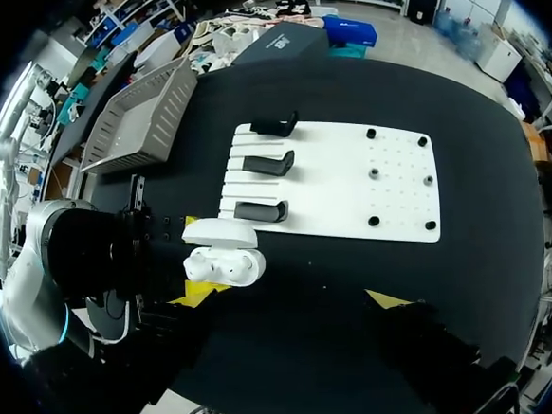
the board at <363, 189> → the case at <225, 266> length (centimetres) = 19.0
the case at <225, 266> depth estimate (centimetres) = 11.3
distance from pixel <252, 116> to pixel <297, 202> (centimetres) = 17.0
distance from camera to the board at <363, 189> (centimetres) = 23.0
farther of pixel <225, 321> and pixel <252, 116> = pixel <252, 116>
